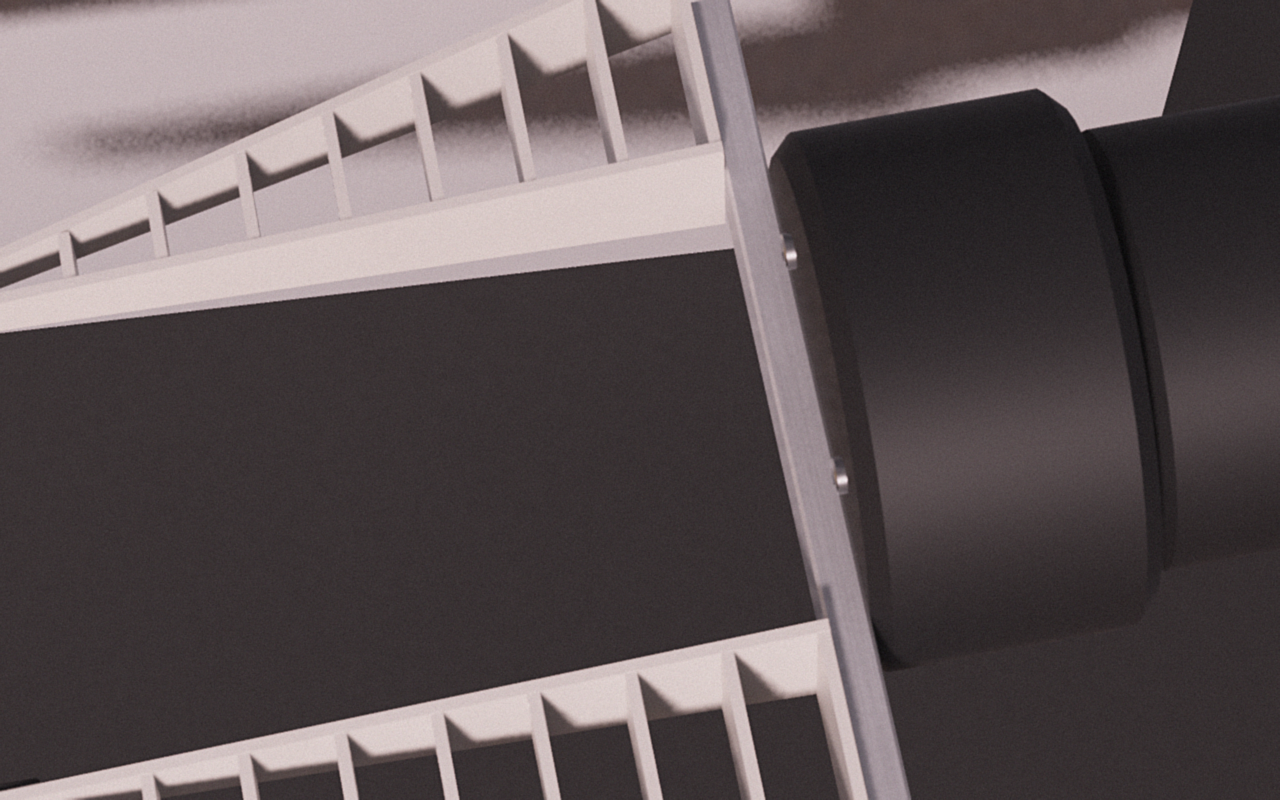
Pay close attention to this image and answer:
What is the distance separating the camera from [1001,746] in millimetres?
861

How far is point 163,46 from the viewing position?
0.78m

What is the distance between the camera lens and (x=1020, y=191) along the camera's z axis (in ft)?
2.10

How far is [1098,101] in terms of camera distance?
2.783 feet

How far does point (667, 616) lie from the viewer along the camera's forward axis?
868 millimetres

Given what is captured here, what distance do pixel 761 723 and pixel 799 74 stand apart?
11.9cm

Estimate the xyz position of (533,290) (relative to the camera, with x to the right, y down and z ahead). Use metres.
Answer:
(-0.019, -0.020, 0.889)

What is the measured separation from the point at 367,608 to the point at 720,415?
7.2cm

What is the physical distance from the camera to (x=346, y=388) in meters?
0.88

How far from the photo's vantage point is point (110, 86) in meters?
0.79

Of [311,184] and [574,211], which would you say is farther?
[311,184]

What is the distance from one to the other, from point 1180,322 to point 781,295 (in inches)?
2.31

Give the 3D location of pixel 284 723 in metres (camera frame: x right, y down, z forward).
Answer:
(-0.062, 0.057, 0.861)

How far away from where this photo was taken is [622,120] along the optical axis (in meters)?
0.83

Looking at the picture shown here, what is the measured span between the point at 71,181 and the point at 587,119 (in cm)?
8.7

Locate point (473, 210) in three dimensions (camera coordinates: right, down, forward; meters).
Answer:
(-0.023, -0.026, 0.676)

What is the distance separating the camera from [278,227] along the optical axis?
85.5 centimetres

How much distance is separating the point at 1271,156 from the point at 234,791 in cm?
27.6
